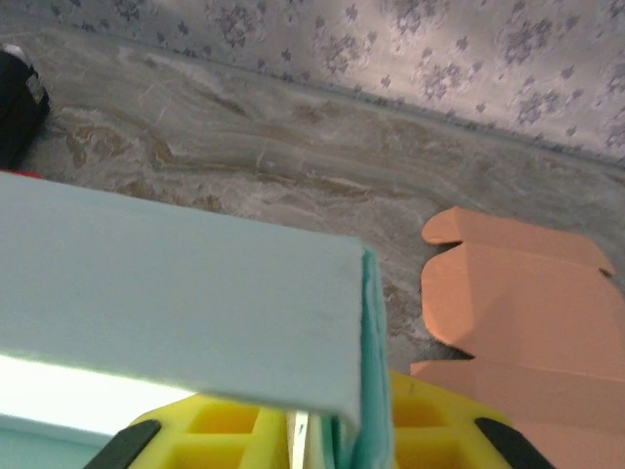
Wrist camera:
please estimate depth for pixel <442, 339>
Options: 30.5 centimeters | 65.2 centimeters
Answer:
30.5 centimeters
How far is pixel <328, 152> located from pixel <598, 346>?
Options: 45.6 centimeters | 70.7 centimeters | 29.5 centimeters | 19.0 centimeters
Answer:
29.5 centimeters
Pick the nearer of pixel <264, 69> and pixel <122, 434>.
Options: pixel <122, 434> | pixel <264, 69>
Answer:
pixel <122, 434>
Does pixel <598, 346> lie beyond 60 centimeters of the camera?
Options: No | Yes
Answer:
No
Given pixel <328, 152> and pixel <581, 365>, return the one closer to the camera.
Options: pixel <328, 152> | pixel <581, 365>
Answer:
pixel <581, 365>
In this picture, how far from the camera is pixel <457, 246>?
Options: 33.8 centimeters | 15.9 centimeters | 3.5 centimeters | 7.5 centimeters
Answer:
33.8 centimeters
